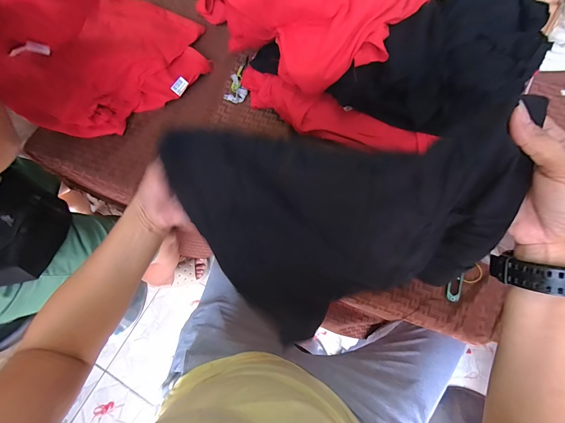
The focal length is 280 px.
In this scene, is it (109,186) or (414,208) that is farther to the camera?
(109,186)

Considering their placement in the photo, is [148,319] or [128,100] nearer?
[128,100]

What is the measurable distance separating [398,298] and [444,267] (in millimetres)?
104

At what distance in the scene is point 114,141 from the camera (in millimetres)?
557

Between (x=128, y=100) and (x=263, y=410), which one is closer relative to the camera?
(x=263, y=410)

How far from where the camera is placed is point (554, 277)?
22.9 cm

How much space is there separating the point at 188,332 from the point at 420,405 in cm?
44.4

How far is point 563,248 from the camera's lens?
23.0 cm

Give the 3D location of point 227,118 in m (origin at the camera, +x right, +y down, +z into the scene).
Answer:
(-0.112, -0.188, 0.559)

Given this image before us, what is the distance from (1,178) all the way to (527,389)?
798 millimetres

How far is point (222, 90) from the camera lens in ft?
1.91

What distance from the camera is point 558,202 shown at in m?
0.22

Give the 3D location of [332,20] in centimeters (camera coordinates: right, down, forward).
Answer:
(8.2, -31.3, 45.1)

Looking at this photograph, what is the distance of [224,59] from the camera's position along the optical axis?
61.0cm

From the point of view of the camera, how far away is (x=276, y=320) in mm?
359

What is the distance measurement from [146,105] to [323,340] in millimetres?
932

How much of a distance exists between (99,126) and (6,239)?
254 millimetres

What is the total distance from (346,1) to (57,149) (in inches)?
23.15

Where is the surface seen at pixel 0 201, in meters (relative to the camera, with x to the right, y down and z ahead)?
(-0.494, -0.018, 0.483)

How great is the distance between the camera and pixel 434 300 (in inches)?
17.81

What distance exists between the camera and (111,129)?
1.814 feet

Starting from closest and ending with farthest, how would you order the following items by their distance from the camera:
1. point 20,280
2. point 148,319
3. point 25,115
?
point 20,280, point 25,115, point 148,319

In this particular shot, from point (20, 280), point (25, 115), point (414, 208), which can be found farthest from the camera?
point (25, 115)
